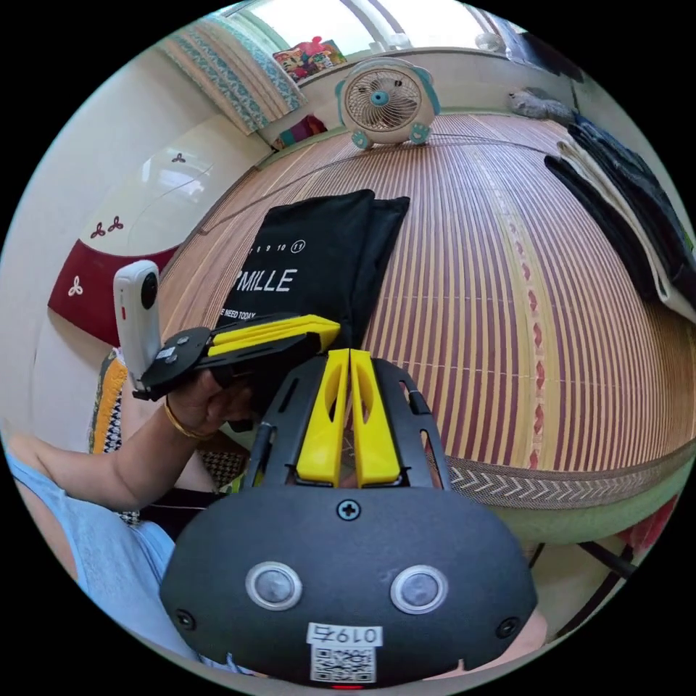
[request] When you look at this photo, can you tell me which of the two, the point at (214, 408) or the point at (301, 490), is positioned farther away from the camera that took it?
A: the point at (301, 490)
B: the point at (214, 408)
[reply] B
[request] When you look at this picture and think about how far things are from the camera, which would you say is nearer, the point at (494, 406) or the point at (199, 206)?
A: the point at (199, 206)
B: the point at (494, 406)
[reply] B
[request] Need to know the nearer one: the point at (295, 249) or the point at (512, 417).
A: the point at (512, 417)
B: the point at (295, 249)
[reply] A
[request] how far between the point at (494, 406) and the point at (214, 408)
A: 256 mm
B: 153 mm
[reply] A
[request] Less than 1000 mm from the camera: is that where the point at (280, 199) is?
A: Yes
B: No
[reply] A
